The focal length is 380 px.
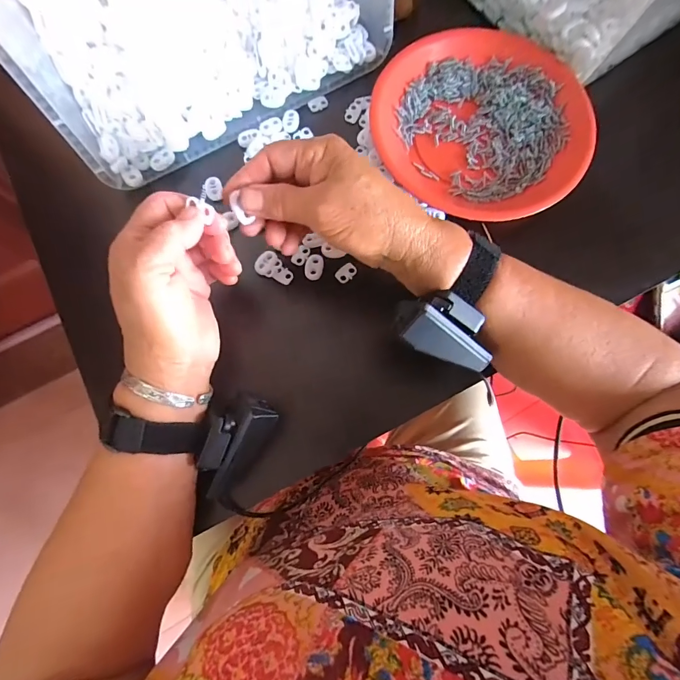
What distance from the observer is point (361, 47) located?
36.3cm

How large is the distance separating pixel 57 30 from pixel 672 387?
1.750 ft

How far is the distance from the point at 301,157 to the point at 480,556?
0.845 ft

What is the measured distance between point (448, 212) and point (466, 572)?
26.7 cm

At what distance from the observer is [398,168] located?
339 millimetres

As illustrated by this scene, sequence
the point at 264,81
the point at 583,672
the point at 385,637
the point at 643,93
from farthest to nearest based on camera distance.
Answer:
the point at 643,93
the point at 264,81
the point at 385,637
the point at 583,672

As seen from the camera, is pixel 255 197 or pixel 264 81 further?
pixel 264 81

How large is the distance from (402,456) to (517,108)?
35.3 cm

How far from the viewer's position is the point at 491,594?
0.188m

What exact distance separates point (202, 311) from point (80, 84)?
233mm

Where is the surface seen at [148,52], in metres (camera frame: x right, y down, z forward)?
(-0.166, -0.250, 0.332)

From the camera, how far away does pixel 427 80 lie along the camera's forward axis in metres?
0.360

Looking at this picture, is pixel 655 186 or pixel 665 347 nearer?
pixel 665 347

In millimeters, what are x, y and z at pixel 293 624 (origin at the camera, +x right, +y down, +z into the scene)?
(-25, 150, 202)

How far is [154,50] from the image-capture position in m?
0.333

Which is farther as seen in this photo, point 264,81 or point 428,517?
point 264,81

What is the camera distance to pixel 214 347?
0.268 meters

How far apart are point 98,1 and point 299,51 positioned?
16.8 cm

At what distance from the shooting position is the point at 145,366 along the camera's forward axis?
0.224 m

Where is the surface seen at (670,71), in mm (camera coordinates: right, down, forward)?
(319, -259, 369)

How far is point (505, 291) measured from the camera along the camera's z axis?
0.827ft

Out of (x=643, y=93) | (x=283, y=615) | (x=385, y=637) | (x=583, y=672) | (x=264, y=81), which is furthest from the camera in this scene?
(x=643, y=93)

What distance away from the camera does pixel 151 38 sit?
0.332 m
